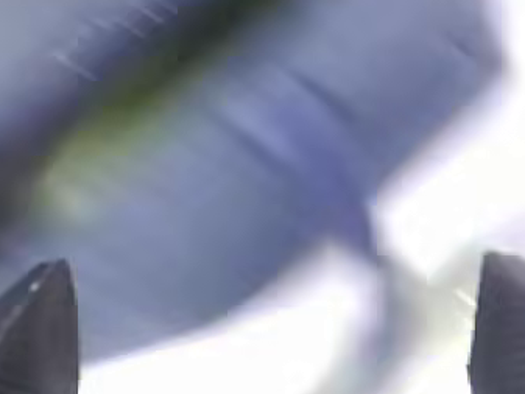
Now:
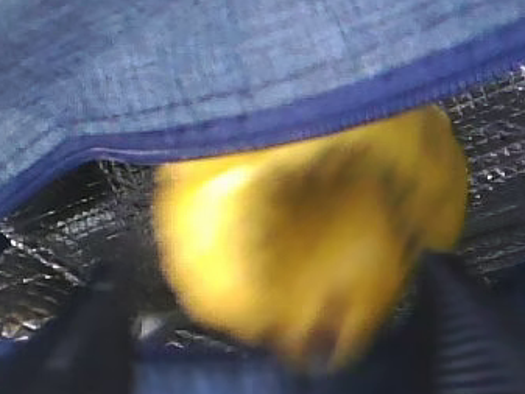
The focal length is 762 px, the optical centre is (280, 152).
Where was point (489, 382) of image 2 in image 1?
on the gripper
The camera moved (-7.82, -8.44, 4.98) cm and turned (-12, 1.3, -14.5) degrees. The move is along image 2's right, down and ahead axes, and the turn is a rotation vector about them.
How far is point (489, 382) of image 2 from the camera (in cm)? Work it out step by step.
In image 1: it moves with the camera, so can't triangulate
Depth ≈ 8.8 cm
